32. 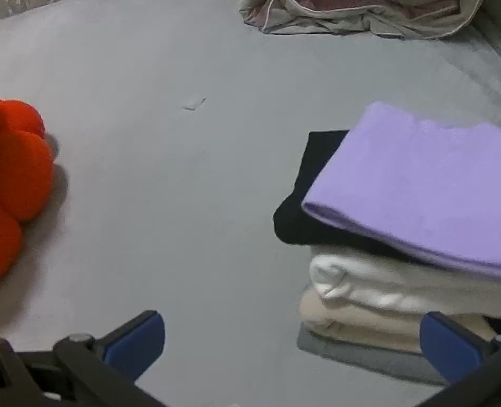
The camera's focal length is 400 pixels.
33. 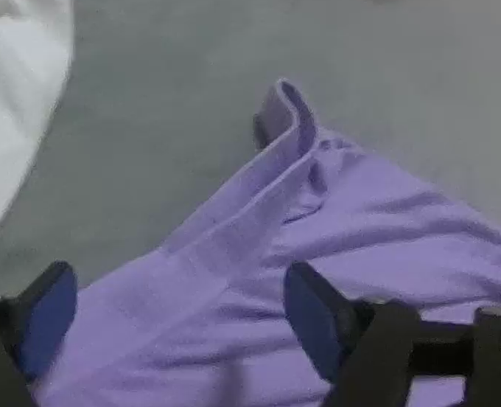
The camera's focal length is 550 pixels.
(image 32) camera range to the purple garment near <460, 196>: 21.7 centimeters
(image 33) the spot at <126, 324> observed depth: 18.0 centimeters
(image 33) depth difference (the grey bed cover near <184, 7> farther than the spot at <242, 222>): 8.8 centimeters
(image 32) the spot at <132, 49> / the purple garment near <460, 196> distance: 67.8 centimeters
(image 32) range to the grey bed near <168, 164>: 48.2 centimeters
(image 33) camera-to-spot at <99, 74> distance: 23.7 centimeters
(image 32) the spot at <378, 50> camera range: 62.7 centimeters
